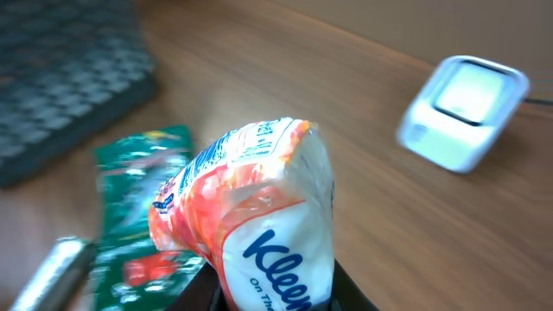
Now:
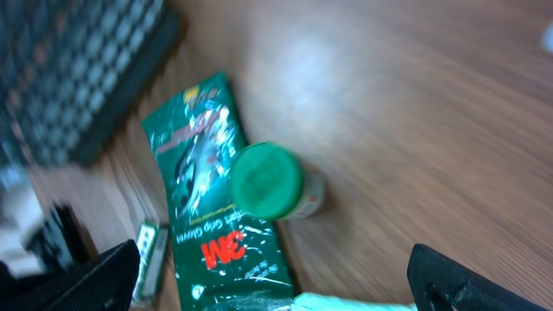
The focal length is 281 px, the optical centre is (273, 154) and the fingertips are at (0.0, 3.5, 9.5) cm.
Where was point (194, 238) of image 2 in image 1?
[122, 255]
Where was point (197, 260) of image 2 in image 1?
[119, 277]
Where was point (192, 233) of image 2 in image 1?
[121, 249]
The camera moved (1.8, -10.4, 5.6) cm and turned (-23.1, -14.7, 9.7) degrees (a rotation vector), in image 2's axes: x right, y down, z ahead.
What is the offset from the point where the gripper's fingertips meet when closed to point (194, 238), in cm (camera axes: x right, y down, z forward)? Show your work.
Same point in image 1: (122, 255)
Lens distortion: small
Without the rotation = (122, 255) rotated by (23.1, 14.7, -9.7) degrees = (219, 149)
Disparity in y = 149 - 238 = -89 px
Pixels from centre = 149 - 154 = -5 px
Depth = (focal length * move down - pixels from centre * move ahead) / disparity = (281 * (-10.4) - (-5) * 5.6) / (-89) = (-2922.4 - (-28)) / (-89) = -2894.4 / (-89) = 32.5 cm
Right of the camera = (x - centre x) * depth / focal length = (194 - 273) * 32.5 / 281 = -9.1 cm
Down from the camera = (y - centre y) * depth / focal length = (238 - 154) * 32.5 / 281 = 9.7 cm
Offset = (right, down, depth) - fingertips = (-9.1, 9.7, 32.5) - (0.0, 3.5, 9.5) = (-9.1, 6.2, 23.0) cm
If I closed now, would that point be between the fingertips? no
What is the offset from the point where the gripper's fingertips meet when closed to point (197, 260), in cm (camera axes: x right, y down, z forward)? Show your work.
Same point in image 1: (119, 277)
Lens distortion: small
Without the rotation = (119, 277) rotated by (23.1, 14.7, -9.7) degrees = (222, 166)
Disparity in y = 166 - 260 = -94 px
Pixels from centre = 166 - 154 = 12 px
Depth = (focal length * move down - pixels from centre * move ahead) / disparity = (281 * (-10.4) - 12 * 5.6) / (-94) = (-2922.4 - 67.2) / (-94) = -2989.6 / (-94) = 31.8 cm
Right of the camera = (x - centre x) * depth / focal length = (197 - 273) * 31.8 / 281 = -8.6 cm
Down from the camera = (y - centre y) * depth / focal length = (260 - 154) * 31.8 / 281 = 12.0 cm
Offset = (right, down, depth) - fingertips = (-8.6, 12.0, 31.8) - (0.0, 3.5, 9.5) = (-8.6, 8.5, 22.3) cm
If I closed now, would that point be between the fingertips? no
